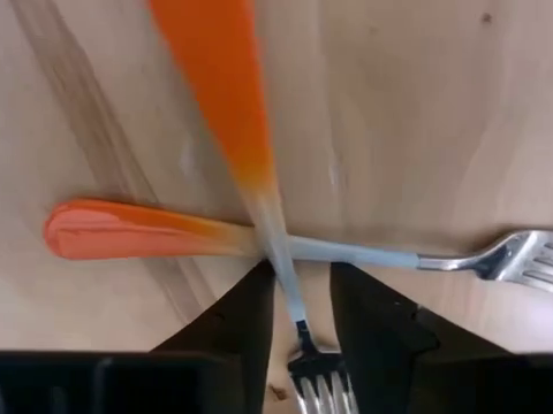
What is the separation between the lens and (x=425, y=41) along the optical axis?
2.75 inches

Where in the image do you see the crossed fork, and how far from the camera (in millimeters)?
(285, 244), 96 millimeters

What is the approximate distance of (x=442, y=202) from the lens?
0.09 meters

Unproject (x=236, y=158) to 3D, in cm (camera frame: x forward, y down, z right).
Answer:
(8.0, -1.1, -0.9)

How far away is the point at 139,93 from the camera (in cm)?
7.0

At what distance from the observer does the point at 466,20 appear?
6.9 centimetres

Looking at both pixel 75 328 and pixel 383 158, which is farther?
pixel 75 328

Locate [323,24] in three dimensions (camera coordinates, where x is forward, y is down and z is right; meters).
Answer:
(0.065, -0.032, 0.008)

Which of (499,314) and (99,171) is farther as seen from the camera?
(499,314)

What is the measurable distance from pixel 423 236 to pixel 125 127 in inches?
3.06

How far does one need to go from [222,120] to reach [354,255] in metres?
0.05

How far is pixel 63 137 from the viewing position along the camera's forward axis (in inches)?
2.84

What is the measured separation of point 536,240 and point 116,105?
0.11m

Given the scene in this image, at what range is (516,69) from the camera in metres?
0.08

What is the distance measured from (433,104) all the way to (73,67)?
0.228 ft

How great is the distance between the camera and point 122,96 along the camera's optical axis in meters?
0.07

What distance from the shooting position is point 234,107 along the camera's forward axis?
0.242ft
